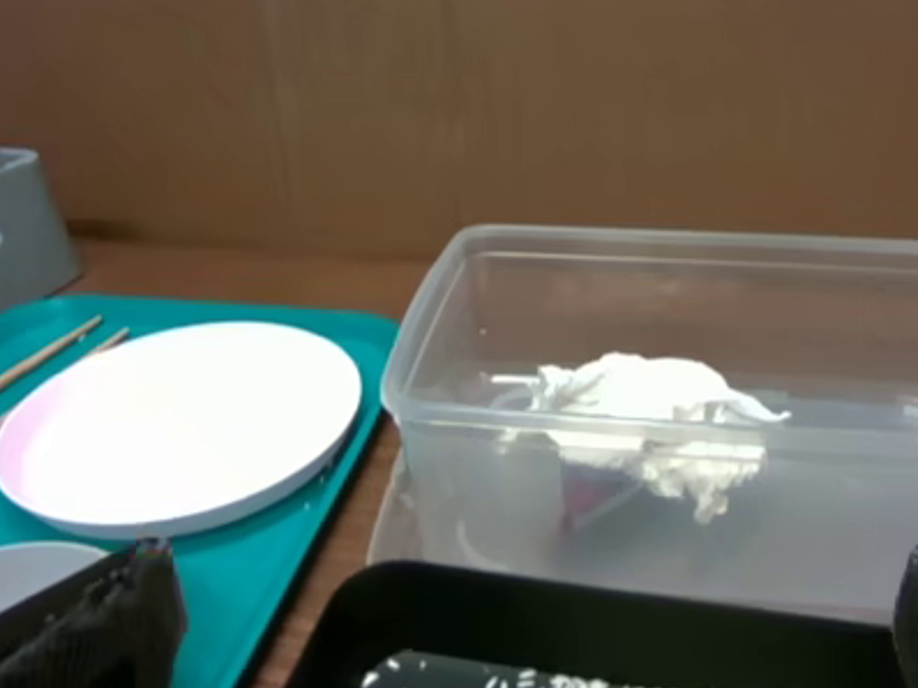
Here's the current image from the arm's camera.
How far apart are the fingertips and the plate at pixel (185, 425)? 0.38 m.
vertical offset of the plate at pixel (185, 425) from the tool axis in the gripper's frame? Down by 0.17 m.
